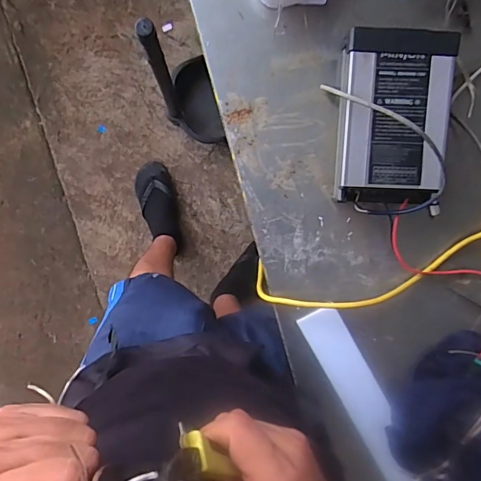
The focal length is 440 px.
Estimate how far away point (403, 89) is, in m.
0.442
